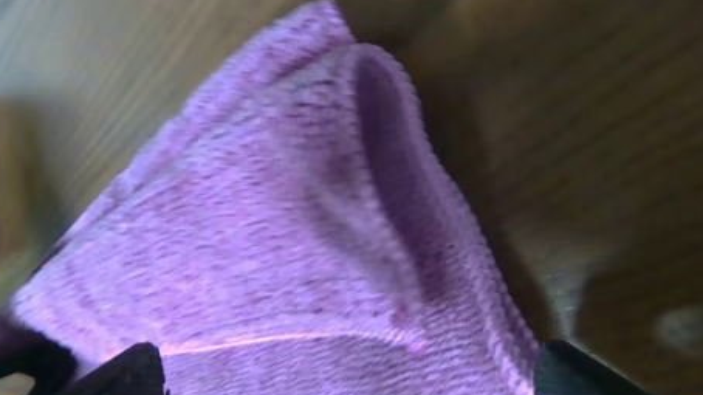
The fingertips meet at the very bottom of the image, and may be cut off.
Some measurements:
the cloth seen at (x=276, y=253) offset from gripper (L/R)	17 mm to the left
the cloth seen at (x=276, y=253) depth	131 mm
